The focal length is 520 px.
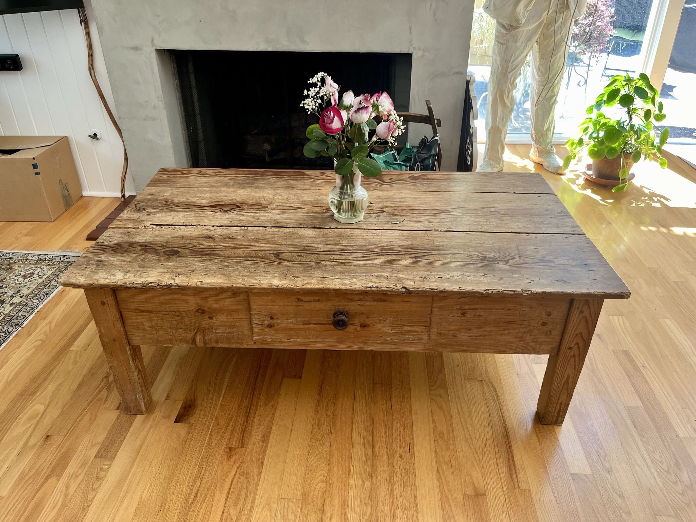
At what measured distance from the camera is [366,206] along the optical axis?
5.15 feet

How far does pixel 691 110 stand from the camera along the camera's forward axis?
3732 millimetres

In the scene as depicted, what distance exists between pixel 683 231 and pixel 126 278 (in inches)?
107

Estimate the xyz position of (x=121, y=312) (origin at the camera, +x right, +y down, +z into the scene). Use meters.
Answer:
(-0.61, 0.14, 1.39)

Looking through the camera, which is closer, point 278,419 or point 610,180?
point 278,419

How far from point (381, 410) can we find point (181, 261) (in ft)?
2.48

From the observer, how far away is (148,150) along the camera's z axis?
281 cm

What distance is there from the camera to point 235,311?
1.37 meters

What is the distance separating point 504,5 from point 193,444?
2.50 meters

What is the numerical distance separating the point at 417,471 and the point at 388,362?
457 millimetres

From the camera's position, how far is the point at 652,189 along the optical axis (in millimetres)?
3174

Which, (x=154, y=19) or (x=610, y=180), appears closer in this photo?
(x=154, y=19)

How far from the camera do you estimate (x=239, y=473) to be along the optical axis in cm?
140

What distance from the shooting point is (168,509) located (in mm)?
1303

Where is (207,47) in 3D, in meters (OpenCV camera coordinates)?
(-0.69, -1.06, 2.55)

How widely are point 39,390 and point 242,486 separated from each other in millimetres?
803

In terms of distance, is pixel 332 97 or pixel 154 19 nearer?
pixel 332 97

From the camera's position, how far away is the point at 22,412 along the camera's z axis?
5.20 feet

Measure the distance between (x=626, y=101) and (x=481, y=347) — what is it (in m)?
2.21

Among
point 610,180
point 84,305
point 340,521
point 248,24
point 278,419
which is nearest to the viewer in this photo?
point 340,521

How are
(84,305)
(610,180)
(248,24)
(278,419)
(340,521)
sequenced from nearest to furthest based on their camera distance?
1. (340,521)
2. (278,419)
3. (84,305)
4. (248,24)
5. (610,180)

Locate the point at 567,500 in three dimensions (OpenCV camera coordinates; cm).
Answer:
(57, 62, 133)

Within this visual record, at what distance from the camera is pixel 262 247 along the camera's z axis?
4.68ft
